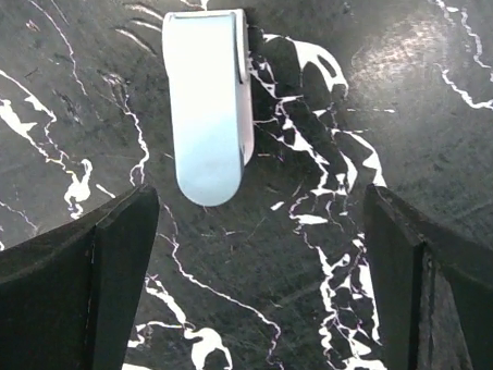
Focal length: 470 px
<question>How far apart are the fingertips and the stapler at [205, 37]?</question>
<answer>2.1 in.</answer>
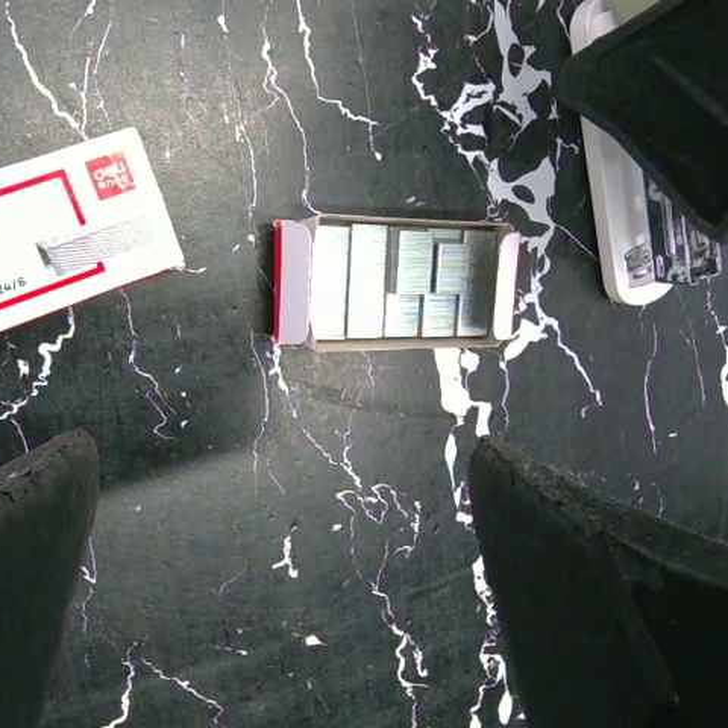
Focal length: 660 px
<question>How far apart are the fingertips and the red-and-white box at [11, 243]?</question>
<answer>3.3 in.</answer>
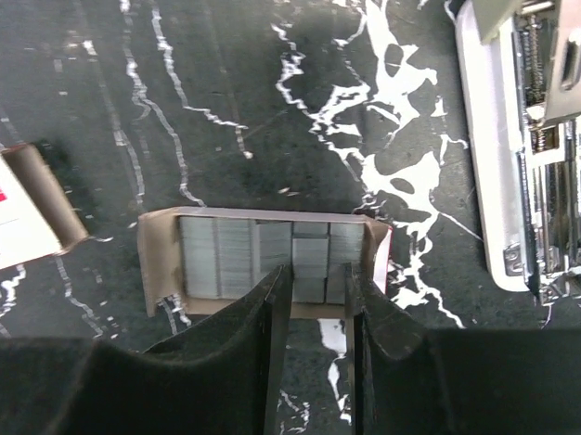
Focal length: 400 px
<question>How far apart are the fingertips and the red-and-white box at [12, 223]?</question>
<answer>4.1 in.</answer>
